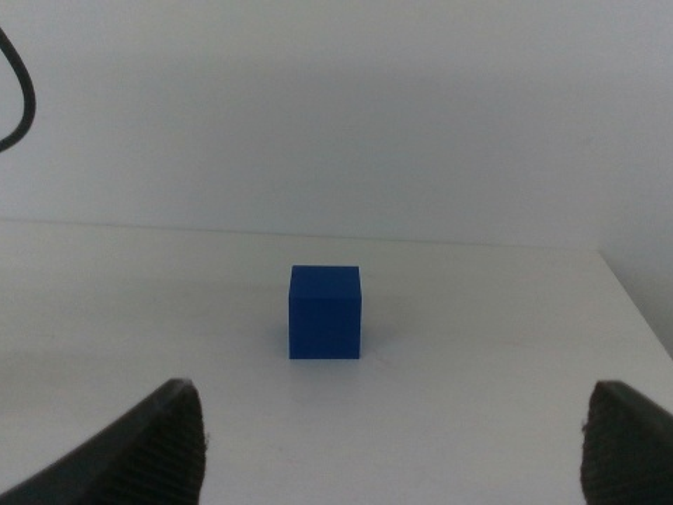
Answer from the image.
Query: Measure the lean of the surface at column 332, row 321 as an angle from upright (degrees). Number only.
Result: 6
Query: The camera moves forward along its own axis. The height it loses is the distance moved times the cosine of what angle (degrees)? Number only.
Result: 67
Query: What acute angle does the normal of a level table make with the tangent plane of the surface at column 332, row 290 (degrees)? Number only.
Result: 87
